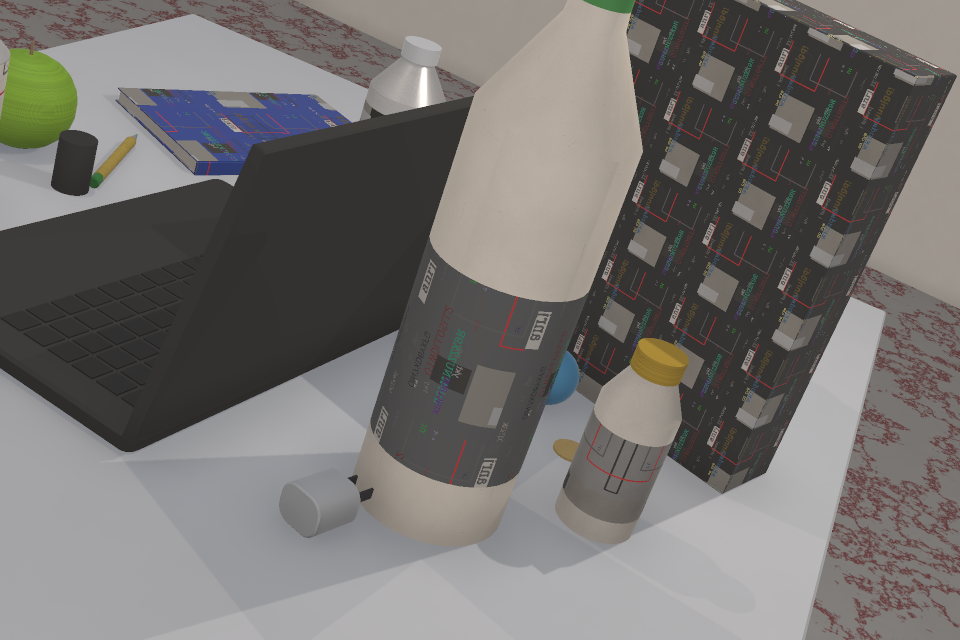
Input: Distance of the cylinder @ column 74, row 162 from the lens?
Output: Around 95.6 cm.
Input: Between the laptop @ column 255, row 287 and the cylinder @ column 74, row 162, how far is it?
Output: Estimated: 31.3 cm.
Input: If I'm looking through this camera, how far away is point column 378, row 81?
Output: The camera is 107.4 cm from point column 378, row 81.
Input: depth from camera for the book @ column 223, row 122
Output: The depth is 114.5 cm.
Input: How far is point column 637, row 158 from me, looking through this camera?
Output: It's roughly 66.2 cm from the lens.
